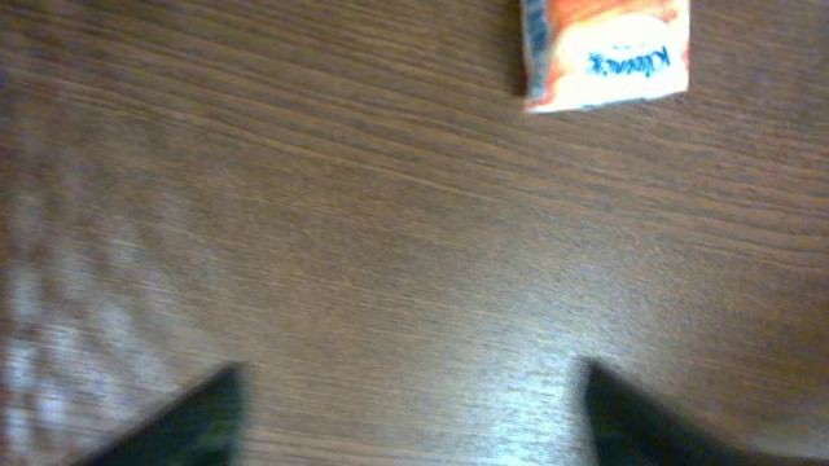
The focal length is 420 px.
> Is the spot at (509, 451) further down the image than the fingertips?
Yes.
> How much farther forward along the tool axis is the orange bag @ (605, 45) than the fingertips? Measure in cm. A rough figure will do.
Still 8 cm.
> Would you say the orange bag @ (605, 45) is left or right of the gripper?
Looks like right.
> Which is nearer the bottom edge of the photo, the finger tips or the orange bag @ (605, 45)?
The finger tips are nearer the bottom of the photo than the orange bag @ (605, 45).
